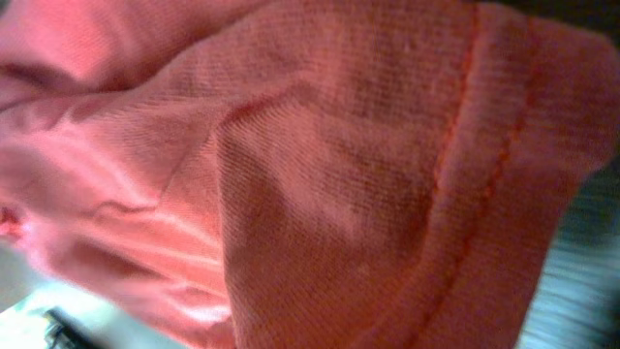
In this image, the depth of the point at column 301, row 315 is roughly 3.1 inches.
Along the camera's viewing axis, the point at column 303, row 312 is 3.1 inches out.
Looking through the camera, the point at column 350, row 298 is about 3.1 inches away.
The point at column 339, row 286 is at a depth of 3.1 inches.
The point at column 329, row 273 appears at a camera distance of 3.2 inches.
